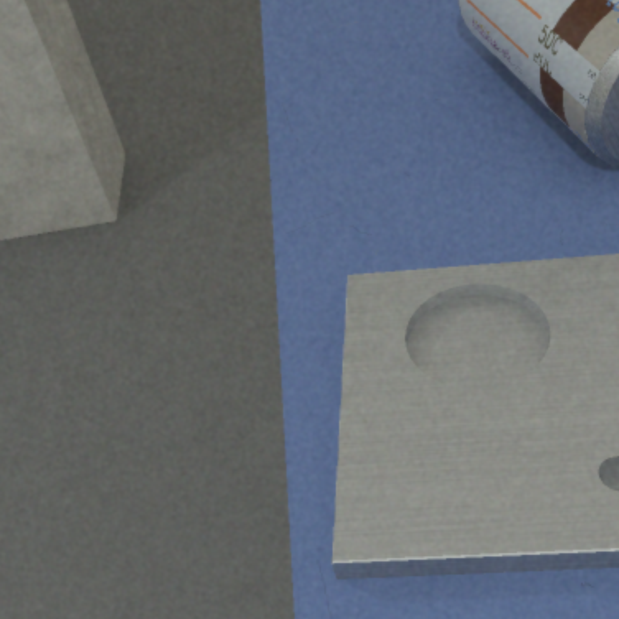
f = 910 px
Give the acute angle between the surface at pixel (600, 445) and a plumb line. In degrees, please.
90
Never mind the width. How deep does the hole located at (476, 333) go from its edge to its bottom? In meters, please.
0.006
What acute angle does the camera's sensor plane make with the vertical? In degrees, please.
44
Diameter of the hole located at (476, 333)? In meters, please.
0.048
